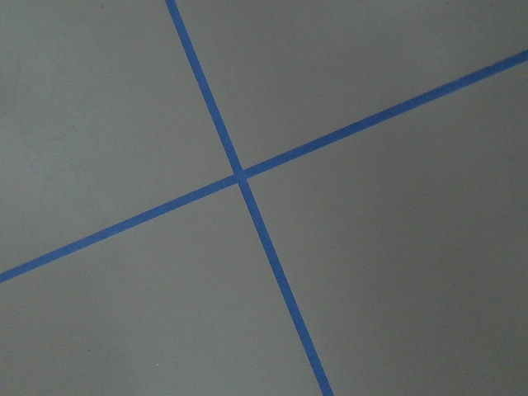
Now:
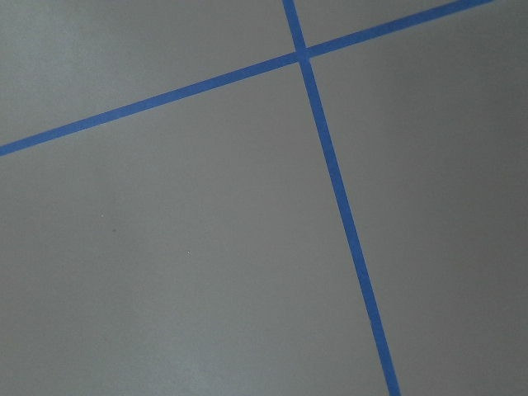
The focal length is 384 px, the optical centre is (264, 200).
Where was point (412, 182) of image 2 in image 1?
[351, 281]
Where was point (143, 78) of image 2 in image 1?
[103, 209]
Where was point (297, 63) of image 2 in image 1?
[236, 184]
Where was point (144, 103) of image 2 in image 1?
[106, 231]
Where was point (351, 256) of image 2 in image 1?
[305, 354]
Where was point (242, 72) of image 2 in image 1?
[189, 196]
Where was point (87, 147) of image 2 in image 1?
[59, 275]
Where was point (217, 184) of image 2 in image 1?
[177, 299]
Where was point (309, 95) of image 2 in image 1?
[250, 211]
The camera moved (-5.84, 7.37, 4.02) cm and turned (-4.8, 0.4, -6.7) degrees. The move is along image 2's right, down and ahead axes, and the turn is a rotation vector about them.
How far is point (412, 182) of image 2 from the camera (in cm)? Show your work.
Match in image 1: (351, 281)
Lens distortion: small
Without the rotation = (351, 281) rotated by (4.8, -0.4, 6.7) degrees = (339, 257)
Shift in y = 257 - 182 = 75 px
Pixels from centre = 257 - 200 = 57 px
Depth = (focal length * move down - pixels from centre * move ahead) / shift = (384 * 7.37 - 57 * 4.02) / 75 = (2830.08 - 229.14) / 75 = 2600.94 / 75 = 34.7 cm
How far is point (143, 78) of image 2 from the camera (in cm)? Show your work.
Match in image 1: (103, 209)
Lens distortion: small
Without the rotation = (103, 209) rotated by (4.8, -0.4, 6.7) degrees = (101, 158)
Shift in y = 158 - 78 = 80 px
Pixels from centre = 158 - 200 = -42 px
Depth = (focal length * move down - pixels from centre * move ahead) / shift = (384 * 7.37 - (-42) * 4.02) / 80 = (2830.08 - (-168.84)) / 80 = 2998.92 / 80 = 37.5 cm
